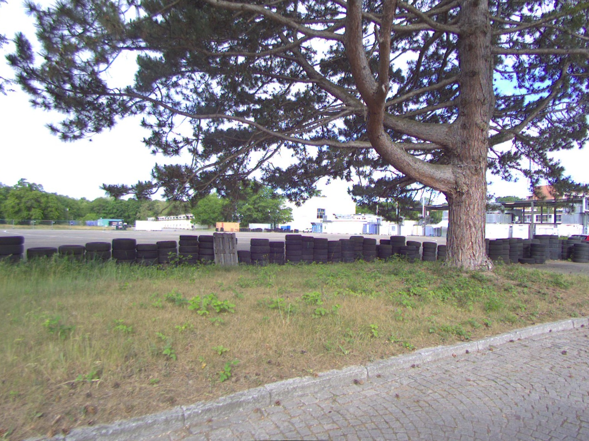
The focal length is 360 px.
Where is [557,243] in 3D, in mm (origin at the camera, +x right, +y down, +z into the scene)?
(14450, 1226, 19999)

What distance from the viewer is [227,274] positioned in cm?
799

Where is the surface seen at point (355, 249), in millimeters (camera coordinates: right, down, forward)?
(2488, 1150, 14950)

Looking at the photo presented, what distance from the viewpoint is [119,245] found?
32.8 ft

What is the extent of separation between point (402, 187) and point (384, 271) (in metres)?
5.29

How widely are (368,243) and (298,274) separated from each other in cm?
730

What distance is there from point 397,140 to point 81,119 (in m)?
7.70

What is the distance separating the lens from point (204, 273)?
7.88 metres

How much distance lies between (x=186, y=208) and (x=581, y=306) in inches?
349

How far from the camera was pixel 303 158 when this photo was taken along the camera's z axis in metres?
13.2

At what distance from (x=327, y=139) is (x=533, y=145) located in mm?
8036

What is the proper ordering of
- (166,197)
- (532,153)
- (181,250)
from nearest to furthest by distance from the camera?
(166,197) < (181,250) < (532,153)

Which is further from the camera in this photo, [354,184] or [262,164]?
[354,184]

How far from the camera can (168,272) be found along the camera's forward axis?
826 centimetres

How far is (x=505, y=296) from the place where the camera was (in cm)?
700

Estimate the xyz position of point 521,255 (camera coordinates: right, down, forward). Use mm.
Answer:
(10748, 1609, 17206)

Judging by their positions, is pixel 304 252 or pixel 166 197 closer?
pixel 166 197

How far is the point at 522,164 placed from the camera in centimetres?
1553

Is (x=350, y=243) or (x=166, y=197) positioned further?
(x=350, y=243)

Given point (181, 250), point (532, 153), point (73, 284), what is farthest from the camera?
point (532, 153)

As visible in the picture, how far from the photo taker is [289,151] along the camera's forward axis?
1505 cm

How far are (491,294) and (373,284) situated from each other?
7.18 ft

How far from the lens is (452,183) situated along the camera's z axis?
9.50m
